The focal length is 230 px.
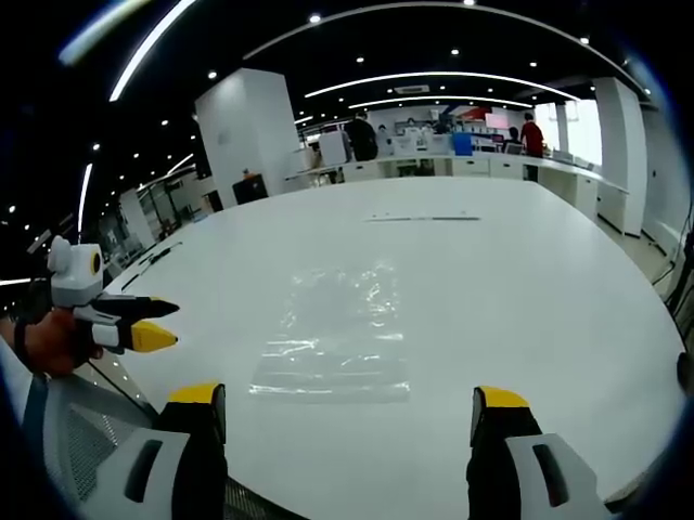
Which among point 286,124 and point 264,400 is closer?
point 264,400

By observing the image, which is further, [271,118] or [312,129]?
[312,129]

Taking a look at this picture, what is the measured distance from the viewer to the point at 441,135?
6.594 ft

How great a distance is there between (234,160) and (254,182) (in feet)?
1.440

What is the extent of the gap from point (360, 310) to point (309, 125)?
6.002 m

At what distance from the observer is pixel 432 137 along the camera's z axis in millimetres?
2066

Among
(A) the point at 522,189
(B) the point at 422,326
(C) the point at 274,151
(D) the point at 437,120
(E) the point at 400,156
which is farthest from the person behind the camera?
(D) the point at 437,120

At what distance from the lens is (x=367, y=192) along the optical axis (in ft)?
2.889

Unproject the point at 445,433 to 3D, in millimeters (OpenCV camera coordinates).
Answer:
(79, 128, 141)

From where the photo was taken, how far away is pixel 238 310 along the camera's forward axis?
0.347 metres

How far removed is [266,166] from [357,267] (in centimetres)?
242.1

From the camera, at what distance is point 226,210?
1407 mm

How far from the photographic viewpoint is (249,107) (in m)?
1.905

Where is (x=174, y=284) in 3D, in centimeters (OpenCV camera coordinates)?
(-48.7, 2.4, 50.5)

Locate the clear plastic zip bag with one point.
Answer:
(338, 333)

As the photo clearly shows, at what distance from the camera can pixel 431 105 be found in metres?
4.428

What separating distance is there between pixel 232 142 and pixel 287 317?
275.4cm

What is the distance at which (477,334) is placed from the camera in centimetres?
21.9
